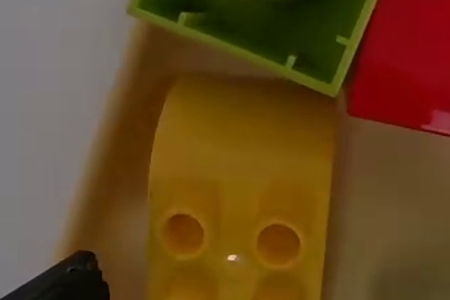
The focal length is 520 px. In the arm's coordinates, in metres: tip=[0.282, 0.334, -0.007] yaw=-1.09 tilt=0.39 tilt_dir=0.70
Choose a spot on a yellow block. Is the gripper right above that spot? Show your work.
Yellow block: pixel (240, 230)
Going straight down, the gripper lands at: (306, 283)
Gap right in the picture ≈ -0.011 m
Gap up in the picture ≈ 0.011 m
Picture right, in the arm's axes = (cos(yaw), sin(yaw)) = (cos(-1.09), sin(-1.09)) = (0.462, -0.887)
Picture up, in the arm's axes = (-sin(yaw), cos(yaw)) = (0.887, 0.462)
Move = gap right · picture right + gap up · picture up = -0.011 · (0.462, -0.887) + 0.011 · (0.887, 0.462) = (0.005, 0.015) m
New position = tip + move = (0.282, 0.334) + (0.005, 0.015) = (0.287, 0.349) m
Length of the move = √(0.005² + 0.015²) = 0.016 m
Lined up (within 0.02 m)? 0.016 < 0.02, so yes
